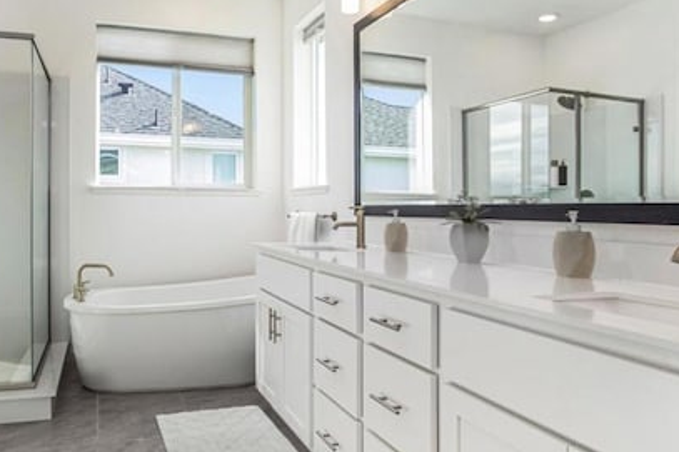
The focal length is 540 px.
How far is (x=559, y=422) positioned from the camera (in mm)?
1001

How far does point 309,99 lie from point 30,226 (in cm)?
199

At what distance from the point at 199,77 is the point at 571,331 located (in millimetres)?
3513

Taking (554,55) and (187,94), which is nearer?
(554,55)

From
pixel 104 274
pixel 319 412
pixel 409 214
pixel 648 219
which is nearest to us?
pixel 648 219

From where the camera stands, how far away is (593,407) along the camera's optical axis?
3.08 feet

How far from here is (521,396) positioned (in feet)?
3.55

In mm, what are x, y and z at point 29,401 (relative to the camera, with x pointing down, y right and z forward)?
(837, -1483, 2435)

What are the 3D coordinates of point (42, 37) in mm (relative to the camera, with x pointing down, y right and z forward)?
(-1278, -2008, 3378)

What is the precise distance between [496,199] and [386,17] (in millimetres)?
1136

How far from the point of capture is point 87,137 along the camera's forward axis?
3.50m

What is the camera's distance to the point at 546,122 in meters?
1.72

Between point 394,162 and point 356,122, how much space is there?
423 mm

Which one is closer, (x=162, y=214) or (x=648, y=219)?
(x=648, y=219)

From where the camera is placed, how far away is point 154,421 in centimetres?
251

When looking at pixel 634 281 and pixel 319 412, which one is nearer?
pixel 634 281

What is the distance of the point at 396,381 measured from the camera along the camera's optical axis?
1.49 metres

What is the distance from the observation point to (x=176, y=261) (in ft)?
12.4

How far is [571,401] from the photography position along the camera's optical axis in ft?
3.21

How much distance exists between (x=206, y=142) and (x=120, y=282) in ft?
3.94

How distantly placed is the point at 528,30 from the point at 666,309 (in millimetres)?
963

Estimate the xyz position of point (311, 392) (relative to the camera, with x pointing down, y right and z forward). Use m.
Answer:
(0.63, -0.12, 2.05)

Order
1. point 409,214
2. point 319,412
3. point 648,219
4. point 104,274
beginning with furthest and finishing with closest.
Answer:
point 104,274 > point 409,214 > point 319,412 > point 648,219
